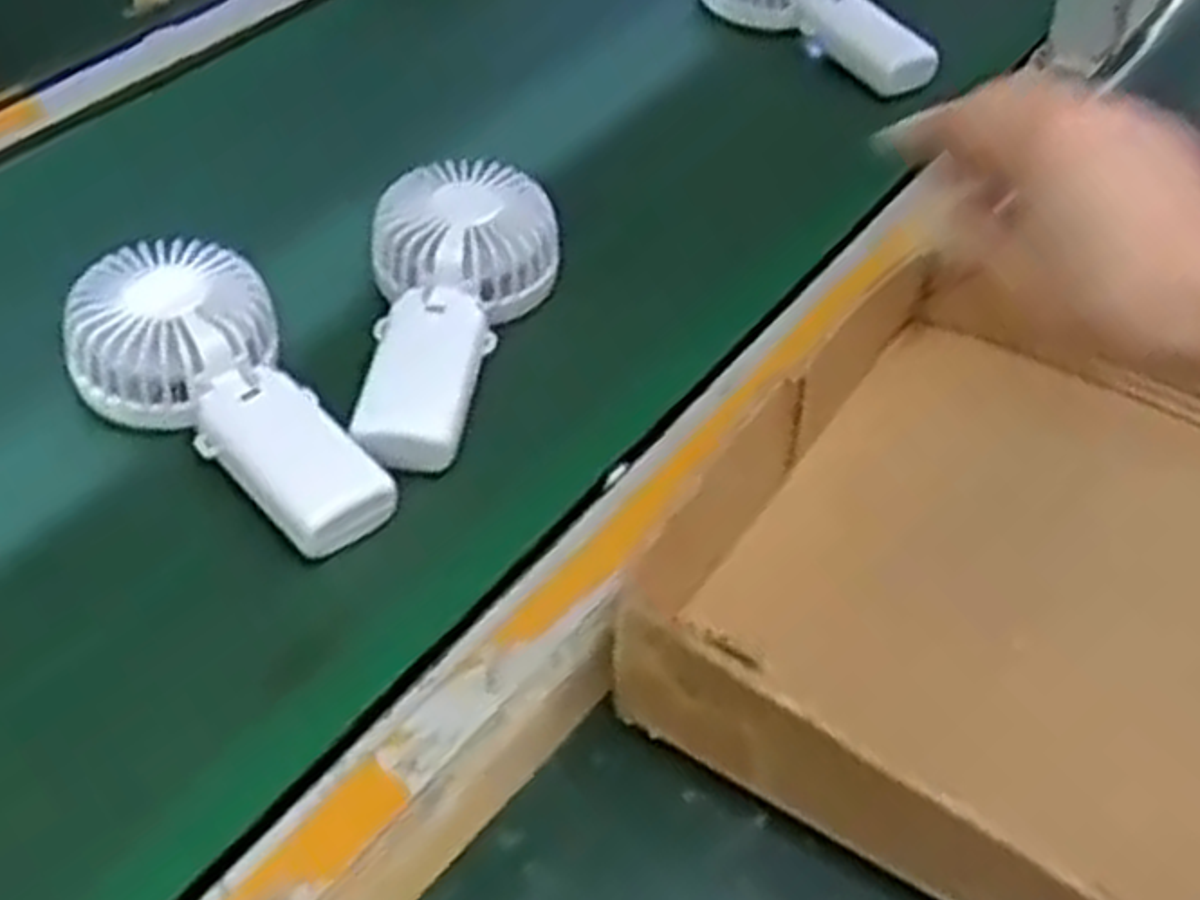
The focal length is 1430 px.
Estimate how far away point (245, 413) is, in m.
0.570
